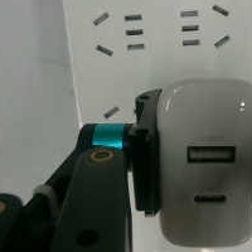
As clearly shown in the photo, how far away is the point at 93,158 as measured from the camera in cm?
7.9

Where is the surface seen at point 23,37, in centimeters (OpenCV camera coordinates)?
(-5.4, -4.8, 16.1)

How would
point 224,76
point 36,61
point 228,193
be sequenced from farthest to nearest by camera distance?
1. point 36,61
2. point 224,76
3. point 228,193

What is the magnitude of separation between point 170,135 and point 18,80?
109mm

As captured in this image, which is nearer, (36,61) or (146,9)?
(146,9)

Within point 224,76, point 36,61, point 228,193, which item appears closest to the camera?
point 228,193

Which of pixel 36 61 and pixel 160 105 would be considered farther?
pixel 36 61

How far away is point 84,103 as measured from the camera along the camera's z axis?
0.432ft

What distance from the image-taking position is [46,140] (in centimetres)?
16.8

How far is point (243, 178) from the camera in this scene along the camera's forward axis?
0.09m

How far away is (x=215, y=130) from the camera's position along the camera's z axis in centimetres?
8.4

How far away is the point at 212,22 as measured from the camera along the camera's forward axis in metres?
0.12

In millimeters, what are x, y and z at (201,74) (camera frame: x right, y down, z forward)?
(34, -23, 122)

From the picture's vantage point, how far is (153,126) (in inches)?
3.51

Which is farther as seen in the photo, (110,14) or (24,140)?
(24,140)

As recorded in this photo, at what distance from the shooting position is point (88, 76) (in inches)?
5.10

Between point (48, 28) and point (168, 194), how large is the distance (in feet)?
0.38

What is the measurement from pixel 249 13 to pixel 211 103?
2.38 inches

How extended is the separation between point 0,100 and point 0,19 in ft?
0.14

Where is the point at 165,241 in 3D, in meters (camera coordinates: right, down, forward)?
(0.020, 0.058, 0.136)

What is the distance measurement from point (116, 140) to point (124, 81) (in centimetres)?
4.2

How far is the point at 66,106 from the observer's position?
0.536ft

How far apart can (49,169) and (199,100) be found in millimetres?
114
